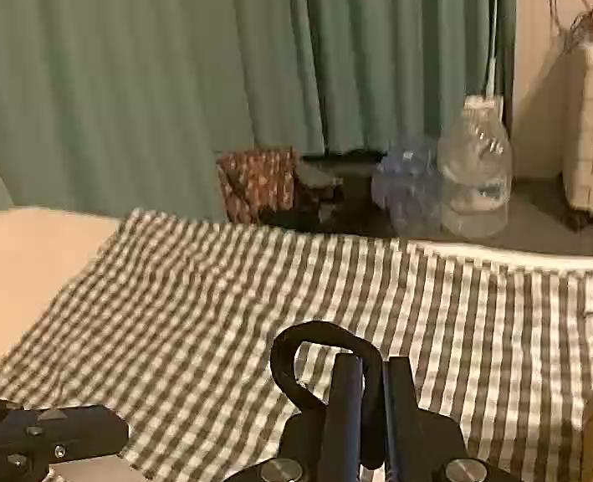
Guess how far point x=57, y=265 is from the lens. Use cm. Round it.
66 cm or so.
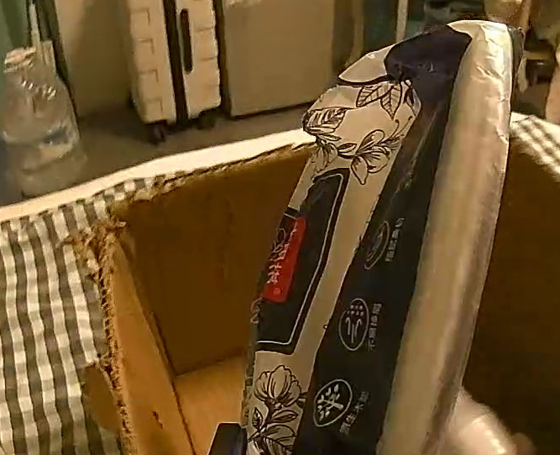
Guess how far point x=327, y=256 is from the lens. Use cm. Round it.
10 cm or so.
